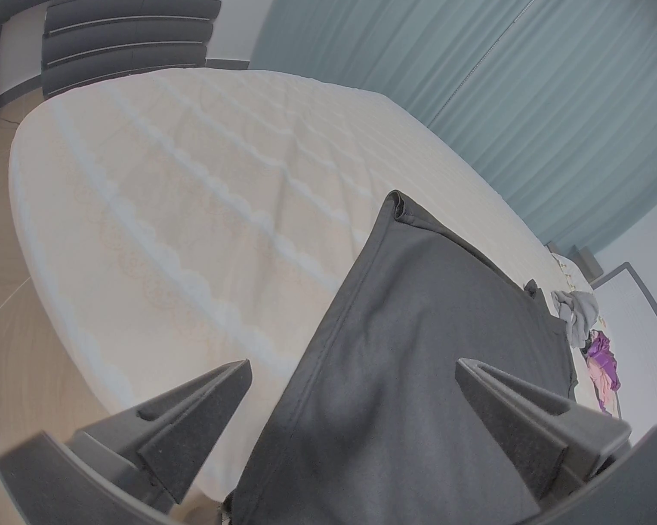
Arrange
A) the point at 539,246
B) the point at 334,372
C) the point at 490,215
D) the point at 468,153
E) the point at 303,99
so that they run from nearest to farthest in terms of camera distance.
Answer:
the point at 334,372
the point at 303,99
the point at 490,215
the point at 539,246
the point at 468,153

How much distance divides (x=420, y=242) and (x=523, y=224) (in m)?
1.263

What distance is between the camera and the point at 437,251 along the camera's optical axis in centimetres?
28.3

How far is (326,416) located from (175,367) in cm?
9.4

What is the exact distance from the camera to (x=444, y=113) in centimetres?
117.1

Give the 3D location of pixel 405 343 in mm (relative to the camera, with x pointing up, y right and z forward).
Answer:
(-71, 65, 179)

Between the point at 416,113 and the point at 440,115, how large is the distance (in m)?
0.165

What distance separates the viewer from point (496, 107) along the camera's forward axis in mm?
980

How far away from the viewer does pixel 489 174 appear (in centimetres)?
124.6

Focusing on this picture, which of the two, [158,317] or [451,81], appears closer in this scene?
[158,317]

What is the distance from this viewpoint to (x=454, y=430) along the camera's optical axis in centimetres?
14.7

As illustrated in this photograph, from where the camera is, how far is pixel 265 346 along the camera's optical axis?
13.8cm

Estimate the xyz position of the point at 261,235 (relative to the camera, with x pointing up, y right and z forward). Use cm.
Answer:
(2.2, -5.5, 18.1)

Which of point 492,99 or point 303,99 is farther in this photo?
point 492,99

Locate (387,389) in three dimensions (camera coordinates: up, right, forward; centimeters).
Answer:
(-9.5, 4.2, 14.9)

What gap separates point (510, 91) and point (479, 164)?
21.38 inches

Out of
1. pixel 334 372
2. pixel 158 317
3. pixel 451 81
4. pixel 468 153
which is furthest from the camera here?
pixel 468 153

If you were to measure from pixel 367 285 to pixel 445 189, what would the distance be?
1.418 feet

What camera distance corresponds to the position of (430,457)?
4.99 inches

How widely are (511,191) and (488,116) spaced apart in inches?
21.90

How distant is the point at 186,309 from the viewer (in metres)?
0.128

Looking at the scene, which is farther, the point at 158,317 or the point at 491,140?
the point at 491,140

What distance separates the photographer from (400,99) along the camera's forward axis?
49.22 inches
